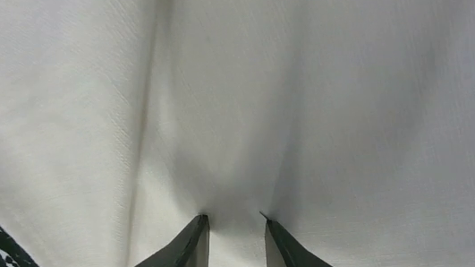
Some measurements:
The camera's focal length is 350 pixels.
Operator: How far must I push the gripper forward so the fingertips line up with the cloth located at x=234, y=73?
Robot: 2 cm
